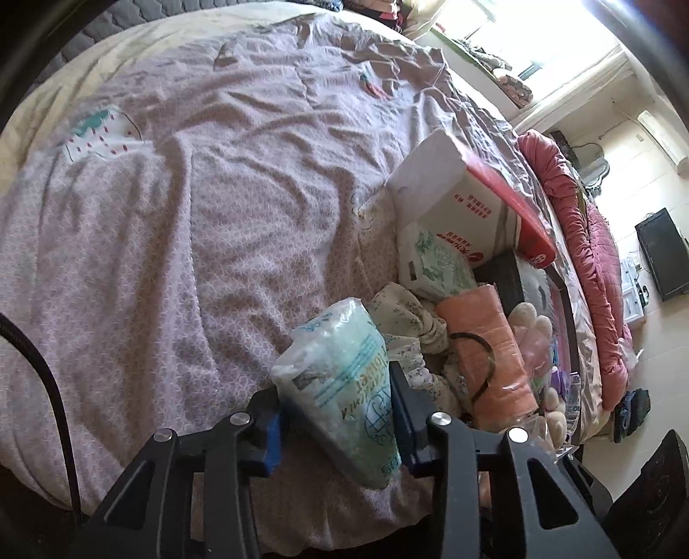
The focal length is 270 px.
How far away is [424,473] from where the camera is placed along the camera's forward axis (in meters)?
0.064

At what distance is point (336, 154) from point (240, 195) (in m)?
0.102

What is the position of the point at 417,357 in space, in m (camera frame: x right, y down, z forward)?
(0.044, 0.033, 0.148)

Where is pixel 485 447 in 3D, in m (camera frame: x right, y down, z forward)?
(0.045, 0.046, 0.064)

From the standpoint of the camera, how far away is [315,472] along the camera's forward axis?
0.111m

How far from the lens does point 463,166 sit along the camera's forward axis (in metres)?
0.150

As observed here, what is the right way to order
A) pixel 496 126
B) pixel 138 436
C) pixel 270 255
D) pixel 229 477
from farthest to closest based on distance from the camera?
pixel 496 126
pixel 270 255
pixel 138 436
pixel 229 477

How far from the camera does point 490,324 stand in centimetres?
15.5

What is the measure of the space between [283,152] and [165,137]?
0.089 meters

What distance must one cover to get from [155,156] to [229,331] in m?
0.122

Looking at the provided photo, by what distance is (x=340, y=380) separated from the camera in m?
0.090

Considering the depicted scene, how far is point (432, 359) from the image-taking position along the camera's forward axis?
168mm

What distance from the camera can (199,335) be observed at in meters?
0.104

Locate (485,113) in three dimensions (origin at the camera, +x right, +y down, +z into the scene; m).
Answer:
(0.469, -0.612, 0.607)

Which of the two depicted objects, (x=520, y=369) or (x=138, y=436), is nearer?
(x=138, y=436)

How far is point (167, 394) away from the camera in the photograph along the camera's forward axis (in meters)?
0.090

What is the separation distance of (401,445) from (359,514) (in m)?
0.083

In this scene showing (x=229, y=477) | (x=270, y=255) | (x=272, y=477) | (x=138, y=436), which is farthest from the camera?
(x=270, y=255)

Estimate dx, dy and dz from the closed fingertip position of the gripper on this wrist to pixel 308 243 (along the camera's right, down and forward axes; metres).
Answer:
(-0.019, -0.068, 0.019)

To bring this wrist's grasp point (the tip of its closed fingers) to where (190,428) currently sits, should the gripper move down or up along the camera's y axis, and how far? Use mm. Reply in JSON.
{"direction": "down", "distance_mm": 20}

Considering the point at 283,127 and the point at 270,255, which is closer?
the point at 270,255

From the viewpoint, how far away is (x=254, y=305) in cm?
12.2

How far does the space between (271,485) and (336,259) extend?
0.131 m

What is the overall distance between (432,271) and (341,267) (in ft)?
0.214

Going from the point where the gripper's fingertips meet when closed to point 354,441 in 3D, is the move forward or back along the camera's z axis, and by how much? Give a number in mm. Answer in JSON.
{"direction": "back", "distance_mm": 40}

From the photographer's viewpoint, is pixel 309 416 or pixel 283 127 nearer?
pixel 309 416

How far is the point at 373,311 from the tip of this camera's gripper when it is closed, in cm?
4.1
